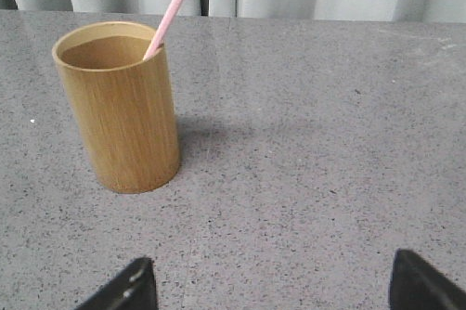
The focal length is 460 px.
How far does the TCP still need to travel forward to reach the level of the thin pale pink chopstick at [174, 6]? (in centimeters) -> around 25.4 cm
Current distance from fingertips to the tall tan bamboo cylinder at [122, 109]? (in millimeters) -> around 269 mm
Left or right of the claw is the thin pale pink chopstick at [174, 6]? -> left
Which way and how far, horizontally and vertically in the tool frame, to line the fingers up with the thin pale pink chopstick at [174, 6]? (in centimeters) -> left by 7.5 cm, up by 6.1 cm
